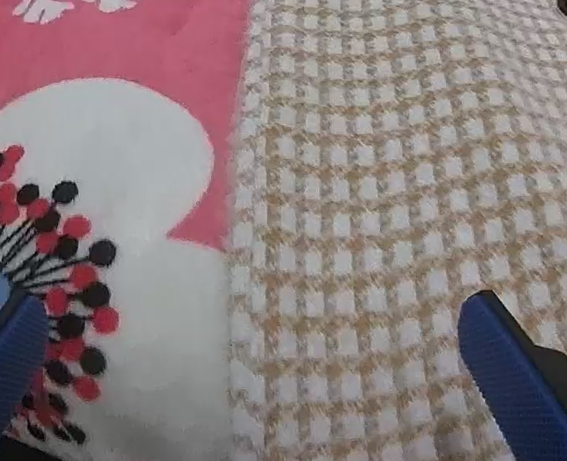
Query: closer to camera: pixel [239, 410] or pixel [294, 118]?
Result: Pixel [239, 410]
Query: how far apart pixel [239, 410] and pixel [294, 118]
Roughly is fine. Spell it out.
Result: One hundred fifteen millimetres
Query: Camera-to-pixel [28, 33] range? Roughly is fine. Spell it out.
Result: Two hundred thirty-two millimetres
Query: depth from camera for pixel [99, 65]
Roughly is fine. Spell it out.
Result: Two hundred twenty-four millimetres
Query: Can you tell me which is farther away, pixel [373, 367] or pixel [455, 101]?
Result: Pixel [455, 101]
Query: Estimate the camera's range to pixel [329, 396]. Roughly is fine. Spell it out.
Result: One hundred sixty-six millimetres
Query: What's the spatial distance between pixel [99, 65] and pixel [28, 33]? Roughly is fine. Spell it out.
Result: Fifty-four millimetres
